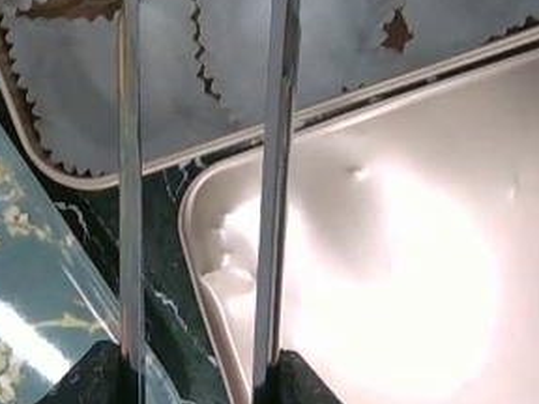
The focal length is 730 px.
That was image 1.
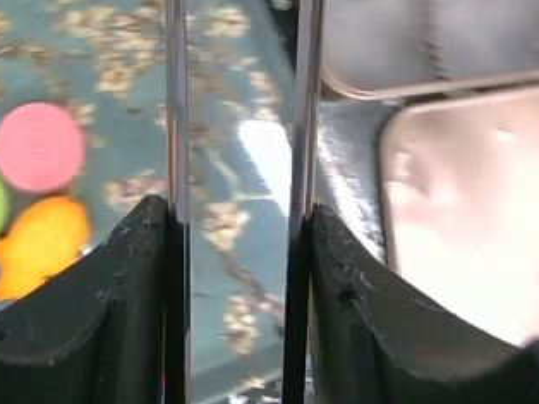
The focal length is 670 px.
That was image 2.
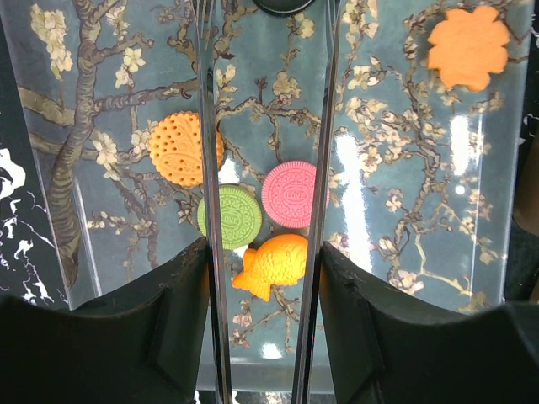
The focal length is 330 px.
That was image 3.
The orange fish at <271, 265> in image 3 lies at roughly 0.216 meters from the camera.
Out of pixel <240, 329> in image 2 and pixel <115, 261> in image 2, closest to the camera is pixel <115, 261> in image 2.
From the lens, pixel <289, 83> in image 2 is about 0.340 meters away.
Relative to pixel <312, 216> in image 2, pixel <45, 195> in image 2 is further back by 0.208 meters.
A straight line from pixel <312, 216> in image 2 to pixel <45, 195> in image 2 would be 0.241 meters long.
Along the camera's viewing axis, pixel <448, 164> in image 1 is 0.278 meters out.
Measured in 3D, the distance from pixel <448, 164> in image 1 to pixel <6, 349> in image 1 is 0.180 meters.
